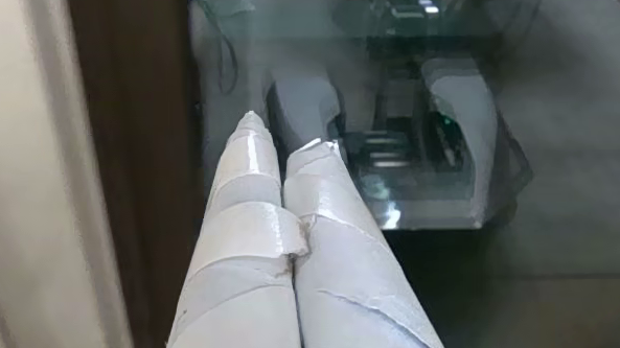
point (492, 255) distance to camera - 91 centimeters.
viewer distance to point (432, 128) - 77 centimeters.
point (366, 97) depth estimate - 73 centimeters.
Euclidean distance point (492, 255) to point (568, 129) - 20 centimeters.
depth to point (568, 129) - 78 centimeters.
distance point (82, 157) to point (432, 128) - 38 centimeters.
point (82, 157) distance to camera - 65 centimeters.
